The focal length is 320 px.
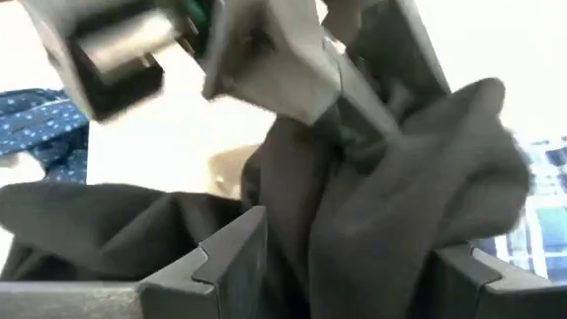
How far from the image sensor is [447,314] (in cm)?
6.5

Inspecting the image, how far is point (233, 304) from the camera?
68 mm

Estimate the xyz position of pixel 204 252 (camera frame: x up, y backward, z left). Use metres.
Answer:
(-0.021, -0.072, 0.018)

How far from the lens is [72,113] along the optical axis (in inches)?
13.14

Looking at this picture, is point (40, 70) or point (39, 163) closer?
point (39, 163)

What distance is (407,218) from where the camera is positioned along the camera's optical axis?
0.080m

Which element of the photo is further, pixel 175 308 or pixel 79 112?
pixel 79 112

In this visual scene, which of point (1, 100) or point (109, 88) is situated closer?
point (109, 88)

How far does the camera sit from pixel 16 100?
1.139ft

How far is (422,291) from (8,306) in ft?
0.252

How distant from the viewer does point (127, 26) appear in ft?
0.308

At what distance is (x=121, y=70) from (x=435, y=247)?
0.097 m

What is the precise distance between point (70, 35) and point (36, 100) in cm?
33.5

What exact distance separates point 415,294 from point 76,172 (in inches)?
14.37

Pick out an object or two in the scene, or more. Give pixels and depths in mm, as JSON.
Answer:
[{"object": "black garment", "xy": [391, 204], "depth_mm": 85}]

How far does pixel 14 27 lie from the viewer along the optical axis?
543mm

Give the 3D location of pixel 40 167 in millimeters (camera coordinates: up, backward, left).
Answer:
(-9, -347, 259)

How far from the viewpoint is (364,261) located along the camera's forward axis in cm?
8.4
